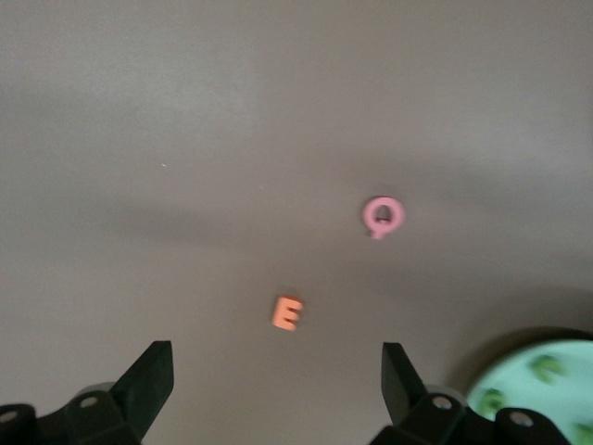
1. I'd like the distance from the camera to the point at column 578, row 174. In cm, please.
Depth: 31.1 centimetres.
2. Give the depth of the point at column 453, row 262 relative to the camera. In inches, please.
That's 13.2 inches.
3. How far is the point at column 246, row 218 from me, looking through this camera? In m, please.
About 0.332 metres.
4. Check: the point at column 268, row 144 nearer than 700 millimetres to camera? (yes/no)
yes
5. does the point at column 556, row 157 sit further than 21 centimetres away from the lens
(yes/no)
yes
